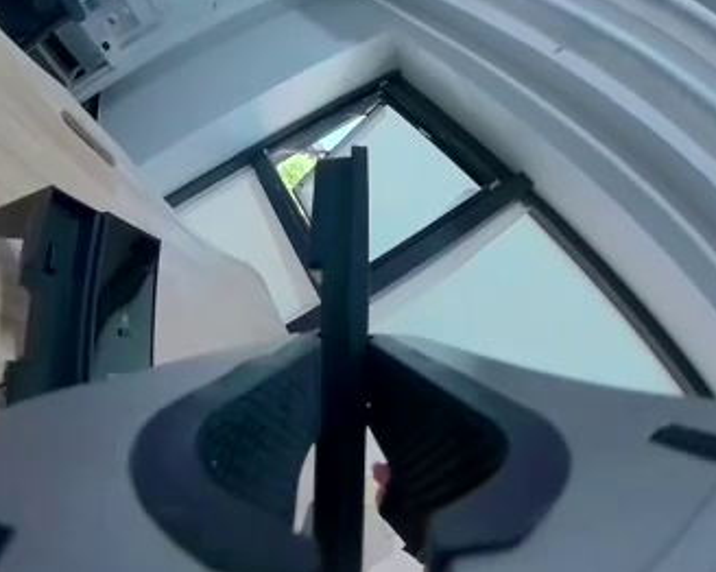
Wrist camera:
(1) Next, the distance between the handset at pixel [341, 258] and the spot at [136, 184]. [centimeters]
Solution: 52.1
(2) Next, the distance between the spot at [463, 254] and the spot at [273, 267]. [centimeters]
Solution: 75.0
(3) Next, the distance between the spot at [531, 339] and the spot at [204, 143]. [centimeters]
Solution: 154.7
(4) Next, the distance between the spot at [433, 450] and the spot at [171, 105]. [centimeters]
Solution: 179.0
